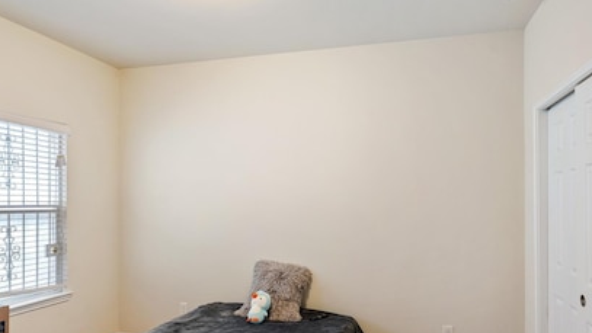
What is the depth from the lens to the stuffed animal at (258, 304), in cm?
316.6
